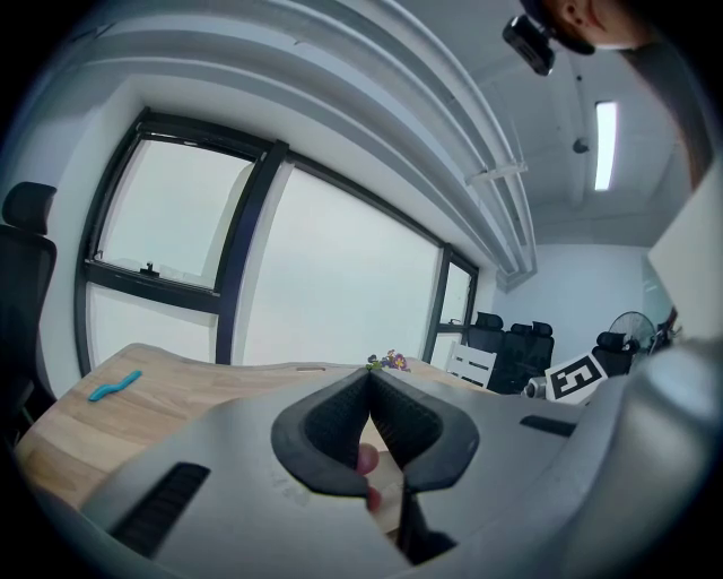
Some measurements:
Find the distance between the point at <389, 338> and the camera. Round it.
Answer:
about 1.4m
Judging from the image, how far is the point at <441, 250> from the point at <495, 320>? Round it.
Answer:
about 0.9m
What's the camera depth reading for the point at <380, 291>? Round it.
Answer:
about 1.3m
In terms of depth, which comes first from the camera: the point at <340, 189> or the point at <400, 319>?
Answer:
the point at <340, 189>
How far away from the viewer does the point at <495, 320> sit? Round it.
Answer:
about 1.5m
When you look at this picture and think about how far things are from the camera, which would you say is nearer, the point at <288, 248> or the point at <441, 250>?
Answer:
the point at <288, 248>
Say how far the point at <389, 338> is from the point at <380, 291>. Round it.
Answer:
about 0.4m
